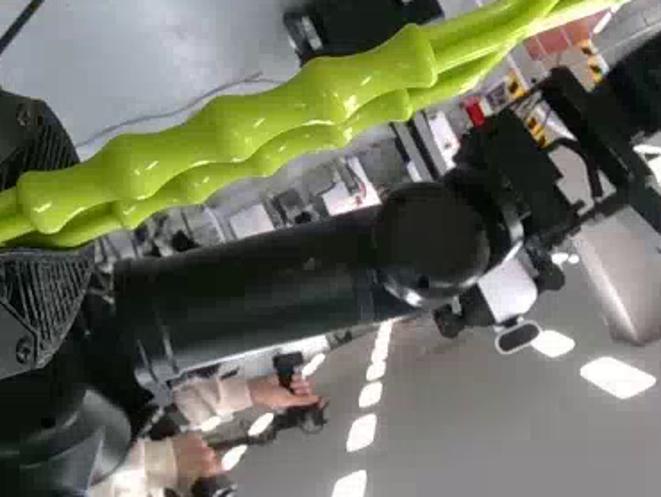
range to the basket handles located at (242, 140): 15 centimeters
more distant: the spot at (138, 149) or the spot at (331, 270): the spot at (331, 270)
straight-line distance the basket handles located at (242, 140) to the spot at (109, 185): 3 centimeters
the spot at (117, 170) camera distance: 15 centimeters
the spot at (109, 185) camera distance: 16 centimeters
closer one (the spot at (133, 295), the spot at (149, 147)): the spot at (149, 147)
